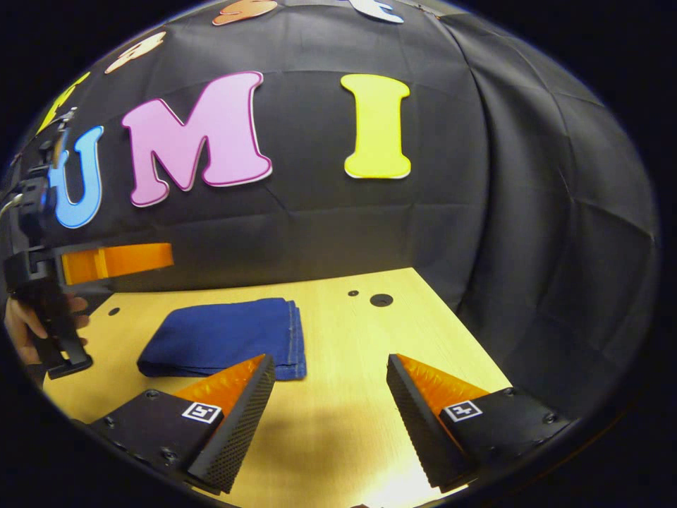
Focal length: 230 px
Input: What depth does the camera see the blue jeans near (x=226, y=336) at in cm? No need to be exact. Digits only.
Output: 38
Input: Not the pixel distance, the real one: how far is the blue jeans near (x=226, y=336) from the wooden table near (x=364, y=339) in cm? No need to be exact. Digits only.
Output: 27
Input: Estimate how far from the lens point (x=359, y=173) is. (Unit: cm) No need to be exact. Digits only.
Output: 47
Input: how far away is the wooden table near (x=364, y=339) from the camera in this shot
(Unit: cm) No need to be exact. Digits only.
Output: 39
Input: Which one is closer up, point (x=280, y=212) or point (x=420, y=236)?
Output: point (x=280, y=212)
